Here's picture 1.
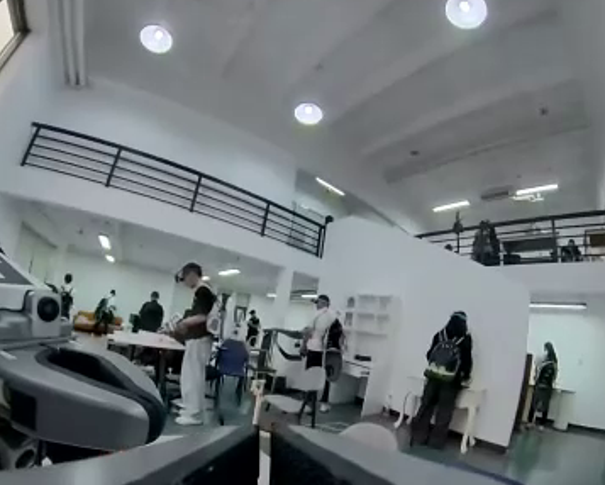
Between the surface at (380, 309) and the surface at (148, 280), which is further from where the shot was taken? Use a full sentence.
Between the surface at (380, 309) and the surface at (148, 280), the one that lies farther from the camera is the surface at (148, 280).
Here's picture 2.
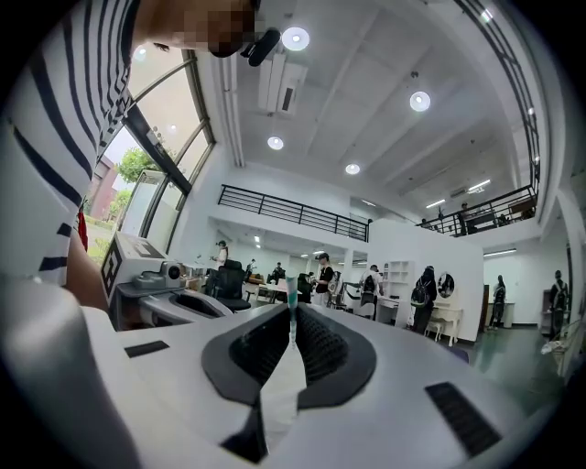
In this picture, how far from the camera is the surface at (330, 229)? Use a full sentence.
The camera's distance to the surface at (330, 229) comes out to 5.16 metres.
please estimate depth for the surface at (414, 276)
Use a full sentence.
Seen from the camera, the surface at (414, 276) lies at a depth of 2.94 metres.
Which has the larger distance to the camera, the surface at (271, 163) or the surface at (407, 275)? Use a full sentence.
As for the surface at (271, 163) and the surface at (407, 275), the farther away is the surface at (271, 163).
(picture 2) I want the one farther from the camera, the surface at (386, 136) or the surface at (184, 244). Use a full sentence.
Of the surface at (386, 136) and the surface at (184, 244), the camera is farther from the surface at (386, 136).
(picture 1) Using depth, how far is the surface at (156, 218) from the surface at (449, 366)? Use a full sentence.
The real-world distance between the surface at (156, 218) and the surface at (449, 366) is approximately 4.59 metres.
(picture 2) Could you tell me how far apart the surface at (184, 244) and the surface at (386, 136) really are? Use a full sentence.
A straight line from the surface at (184, 244) to the surface at (386, 136) would be 7.07 metres long.
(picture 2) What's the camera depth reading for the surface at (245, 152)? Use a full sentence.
The surface at (245, 152) lies at roughly 4.87 metres from the camera.
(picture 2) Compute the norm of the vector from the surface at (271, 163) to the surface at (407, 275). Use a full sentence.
A straight line from the surface at (271, 163) to the surface at (407, 275) would be 5.93 metres long.
